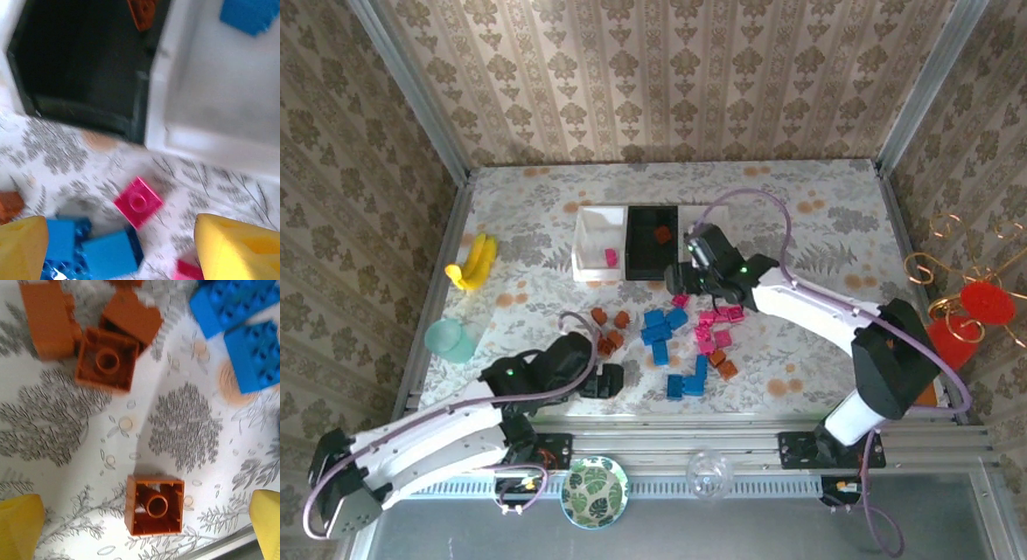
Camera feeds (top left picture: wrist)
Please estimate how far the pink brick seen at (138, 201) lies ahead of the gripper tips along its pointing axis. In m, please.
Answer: 0.079
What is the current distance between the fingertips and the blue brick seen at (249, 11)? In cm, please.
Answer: 19.9
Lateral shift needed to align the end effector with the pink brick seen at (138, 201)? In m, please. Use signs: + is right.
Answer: 0.016
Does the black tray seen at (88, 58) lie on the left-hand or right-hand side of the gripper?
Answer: left
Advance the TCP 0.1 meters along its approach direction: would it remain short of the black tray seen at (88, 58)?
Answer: Yep.
